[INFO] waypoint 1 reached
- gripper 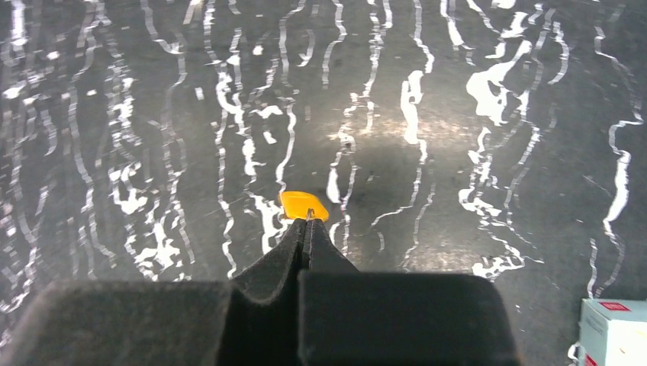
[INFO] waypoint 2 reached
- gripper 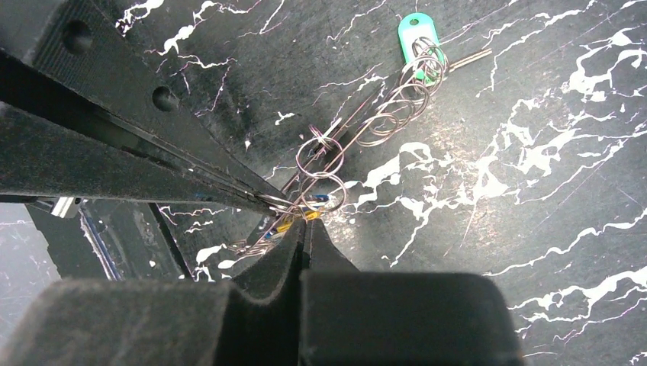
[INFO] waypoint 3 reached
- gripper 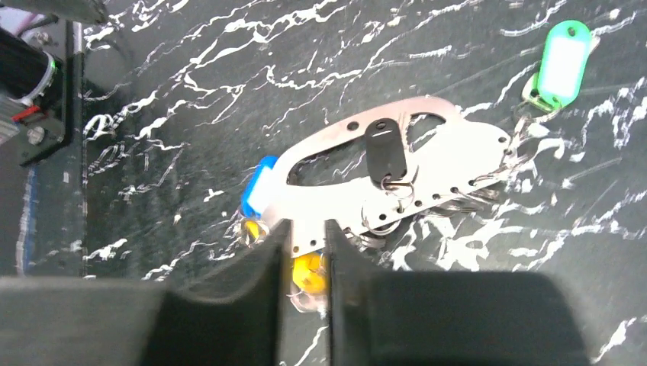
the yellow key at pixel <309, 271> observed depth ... 18.5 cm
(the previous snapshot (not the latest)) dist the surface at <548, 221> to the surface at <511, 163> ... 4.6 cm
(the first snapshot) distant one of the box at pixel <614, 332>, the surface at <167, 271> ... The surface at <167, 271>
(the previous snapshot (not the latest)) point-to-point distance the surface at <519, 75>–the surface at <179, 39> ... 24.3 cm
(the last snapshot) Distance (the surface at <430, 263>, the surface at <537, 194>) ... 6.7 cm
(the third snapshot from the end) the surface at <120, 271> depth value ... 30.0 cm
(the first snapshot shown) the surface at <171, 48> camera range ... 26.8 cm
